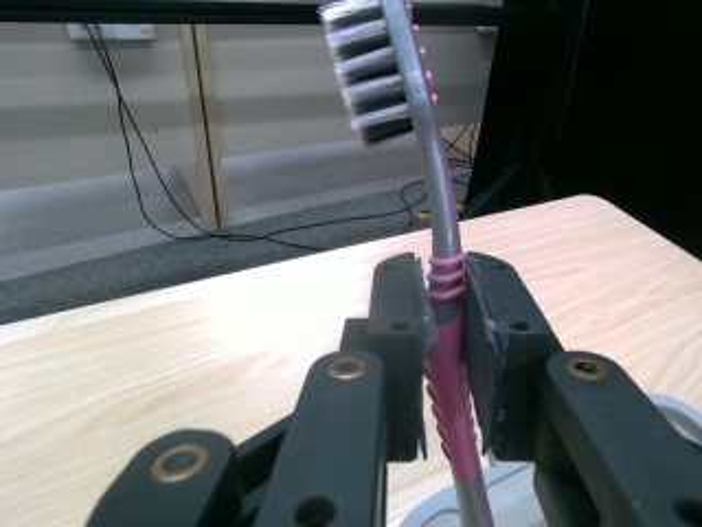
The nearer to the camera, of the spot at pixel (x=639, y=128) and the spot at pixel (x=88, y=273), is the spot at pixel (x=639, y=128).
The nearer to the camera, of the spot at pixel (x=194, y=424) and the spot at pixel (x=262, y=258), is the spot at pixel (x=194, y=424).
The nearer to the camera, of the spot at pixel (x=463, y=88) and the spot at pixel (x=485, y=229), is the spot at pixel (x=485, y=229).
In this image, the depth of the spot at pixel (x=461, y=60) is roughly 1.7 m.
